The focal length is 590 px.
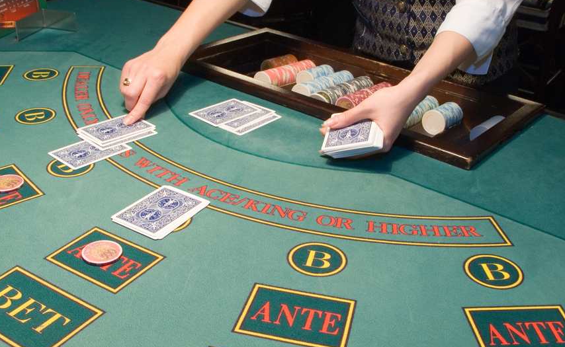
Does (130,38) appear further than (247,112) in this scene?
Yes

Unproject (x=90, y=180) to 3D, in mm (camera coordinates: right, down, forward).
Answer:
(-350, 12, 1069)

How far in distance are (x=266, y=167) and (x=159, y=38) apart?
0.83 metres

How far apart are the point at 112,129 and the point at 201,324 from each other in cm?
61

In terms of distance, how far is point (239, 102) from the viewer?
1.40 meters

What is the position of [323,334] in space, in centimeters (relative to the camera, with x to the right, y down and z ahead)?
(5, 21, 76)

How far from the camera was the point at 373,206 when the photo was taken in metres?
1.03

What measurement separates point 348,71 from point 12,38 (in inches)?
39.9

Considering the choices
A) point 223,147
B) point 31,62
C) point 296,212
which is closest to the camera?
point 296,212

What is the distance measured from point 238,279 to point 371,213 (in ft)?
0.93

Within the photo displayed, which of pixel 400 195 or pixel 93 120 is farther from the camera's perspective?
pixel 93 120

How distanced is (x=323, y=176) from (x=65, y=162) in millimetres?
492

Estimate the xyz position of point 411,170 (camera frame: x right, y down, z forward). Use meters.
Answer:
(0.25, -0.01, 1.15)

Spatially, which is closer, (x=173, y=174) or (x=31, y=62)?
(x=173, y=174)

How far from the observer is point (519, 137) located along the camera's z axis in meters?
1.29

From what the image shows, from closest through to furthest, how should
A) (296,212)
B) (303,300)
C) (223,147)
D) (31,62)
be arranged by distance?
1. (303,300)
2. (296,212)
3. (223,147)
4. (31,62)

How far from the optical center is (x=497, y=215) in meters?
1.03

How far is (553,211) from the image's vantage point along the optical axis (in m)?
1.04

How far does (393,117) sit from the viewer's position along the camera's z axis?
1144 mm

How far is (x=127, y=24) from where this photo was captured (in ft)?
6.23

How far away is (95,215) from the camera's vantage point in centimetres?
97

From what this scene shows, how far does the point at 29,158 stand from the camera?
44.2 inches

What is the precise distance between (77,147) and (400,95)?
0.65 meters
